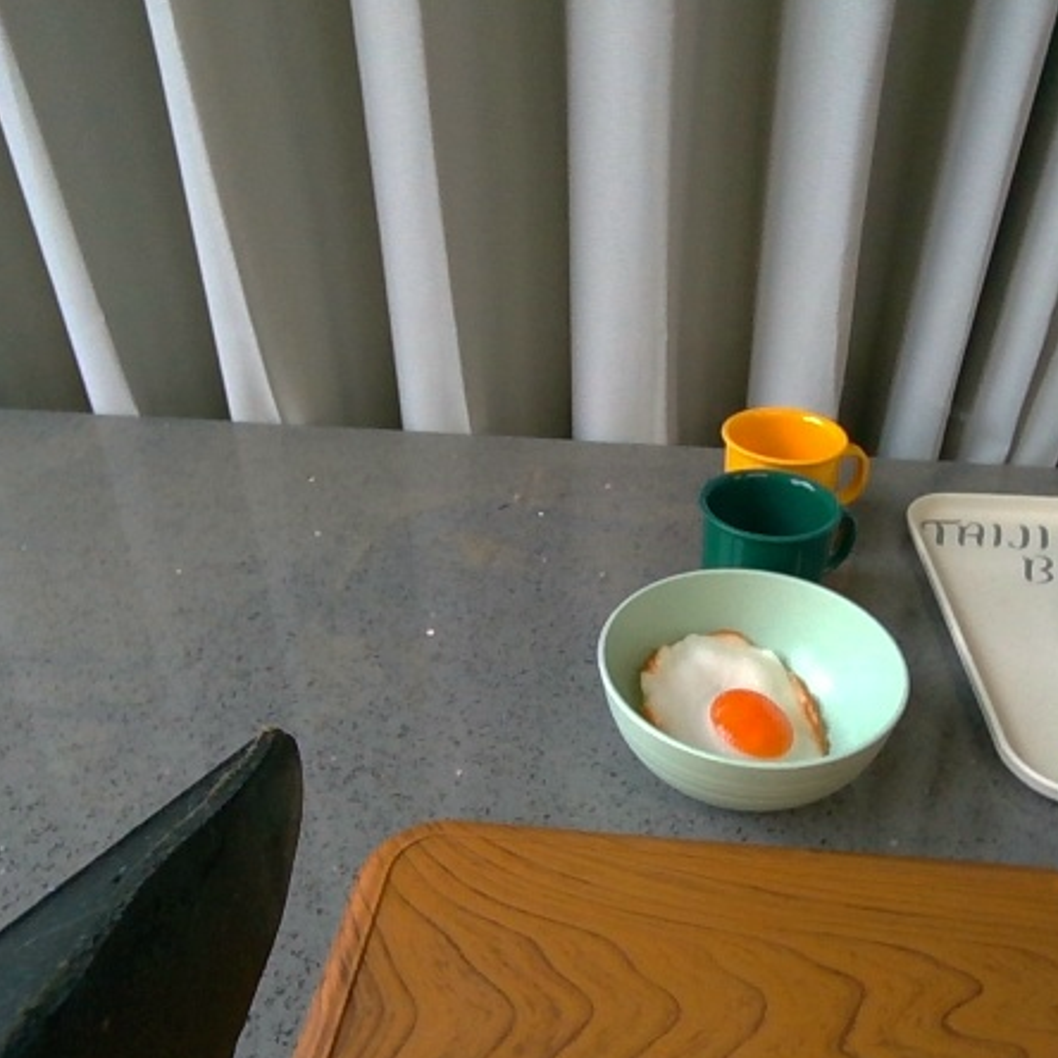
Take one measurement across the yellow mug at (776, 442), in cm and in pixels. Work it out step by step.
Physical size ≈ 9.7 cm
Opposite edges: (722, 428), (869, 468)
Size in the image = √((869 - 722)² + (468 - 428)²) = 152 px
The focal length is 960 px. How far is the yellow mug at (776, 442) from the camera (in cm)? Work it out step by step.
Distance from the camera = focal length · physical size / size in the image = 960 · 9.7 / 152 = 61.3 cm
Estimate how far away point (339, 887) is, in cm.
36.9
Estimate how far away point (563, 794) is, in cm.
41.2
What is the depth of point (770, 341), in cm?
66.5
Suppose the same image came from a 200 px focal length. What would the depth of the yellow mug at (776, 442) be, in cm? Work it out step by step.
Distance from the camera = focal length · physical size / size in the image = 200 · 9.7 / 152 = 12.8 cm
